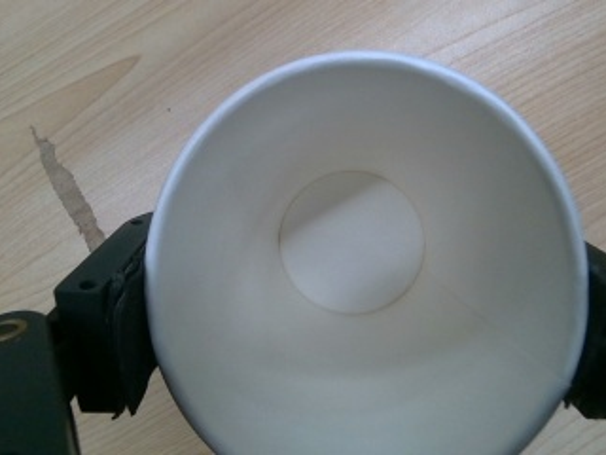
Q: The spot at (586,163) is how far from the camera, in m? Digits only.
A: 0.161
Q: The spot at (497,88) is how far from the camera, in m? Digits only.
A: 0.163
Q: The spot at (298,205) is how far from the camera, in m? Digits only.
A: 0.130
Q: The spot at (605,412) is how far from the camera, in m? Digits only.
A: 0.073
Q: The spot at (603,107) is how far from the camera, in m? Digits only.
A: 0.162
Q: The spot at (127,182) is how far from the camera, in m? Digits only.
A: 0.164
